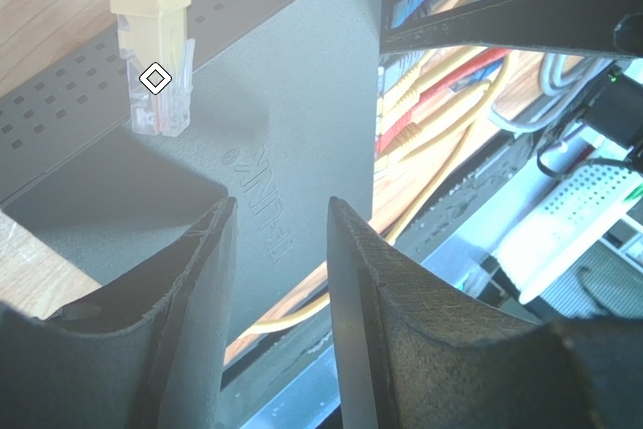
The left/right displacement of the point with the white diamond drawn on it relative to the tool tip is 2.1 centimetres to the left.
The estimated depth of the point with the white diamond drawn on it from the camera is 9.1 centimetres.
